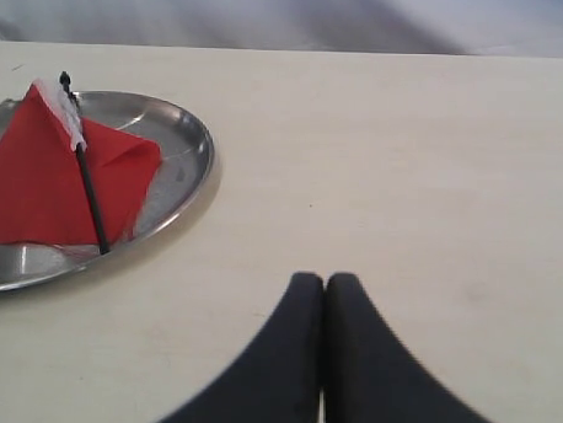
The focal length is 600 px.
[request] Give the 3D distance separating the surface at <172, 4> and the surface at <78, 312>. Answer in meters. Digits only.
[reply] 0.496
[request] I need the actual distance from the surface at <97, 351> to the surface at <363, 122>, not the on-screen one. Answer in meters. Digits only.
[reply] 0.286
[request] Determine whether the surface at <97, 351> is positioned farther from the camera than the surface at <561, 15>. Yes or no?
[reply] No.
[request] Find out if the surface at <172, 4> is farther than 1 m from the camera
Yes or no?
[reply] No.
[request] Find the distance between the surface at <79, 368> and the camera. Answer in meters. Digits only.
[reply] 0.335
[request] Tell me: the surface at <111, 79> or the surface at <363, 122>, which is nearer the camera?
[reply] surface at <363, 122>
